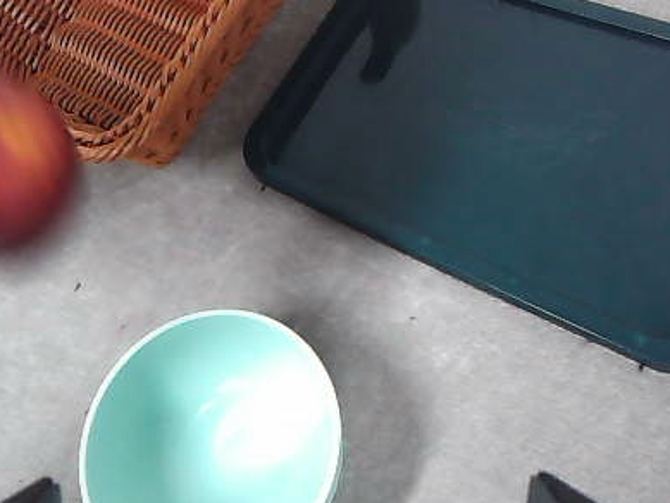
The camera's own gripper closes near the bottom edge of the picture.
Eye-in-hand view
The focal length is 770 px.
**Sideways adjustment for the bowl located at (209, 459)?**
left by 43 mm

**Approach-axis distance from fingertips to the dark tray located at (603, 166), please.**
270 mm

**Give me the in-plane correction for aiming the gripper at the dark tray.**
right by 148 mm; up by 3 mm

**How much more forward travel do the fingers need to be level with the bowl located at (209, 459)?**
229 mm

